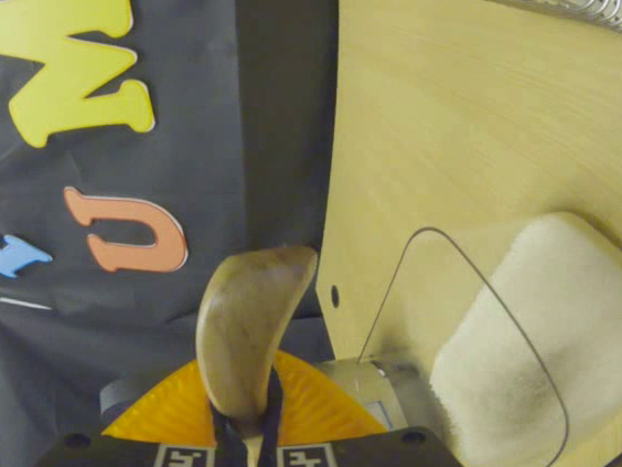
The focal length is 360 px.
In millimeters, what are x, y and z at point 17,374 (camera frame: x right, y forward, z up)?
(-965, 850, -585)

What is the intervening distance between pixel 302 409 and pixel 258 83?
0.608 metres

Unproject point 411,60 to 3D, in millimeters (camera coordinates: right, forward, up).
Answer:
(135, 391, 235)

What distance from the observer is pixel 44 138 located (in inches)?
21.92

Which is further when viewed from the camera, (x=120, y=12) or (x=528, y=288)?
(x=120, y=12)

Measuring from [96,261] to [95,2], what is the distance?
0.755 m

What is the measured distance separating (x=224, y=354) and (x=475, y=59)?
350 millimetres

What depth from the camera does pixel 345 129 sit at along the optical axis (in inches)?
25.66

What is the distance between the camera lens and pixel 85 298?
97.2cm

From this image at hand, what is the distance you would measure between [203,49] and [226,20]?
68 mm

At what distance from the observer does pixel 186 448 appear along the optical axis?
69 millimetres

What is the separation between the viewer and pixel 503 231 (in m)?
0.305

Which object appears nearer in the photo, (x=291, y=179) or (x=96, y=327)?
(x=291, y=179)

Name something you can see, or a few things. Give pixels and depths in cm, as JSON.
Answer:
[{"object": "wooden spoon", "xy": [246, 329], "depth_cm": 9.7}]

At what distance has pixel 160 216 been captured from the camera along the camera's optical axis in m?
0.790

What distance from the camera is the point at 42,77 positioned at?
45.5 cm

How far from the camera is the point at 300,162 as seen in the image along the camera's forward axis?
75.5 centimetres

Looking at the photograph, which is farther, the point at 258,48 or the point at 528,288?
the point at 258,48
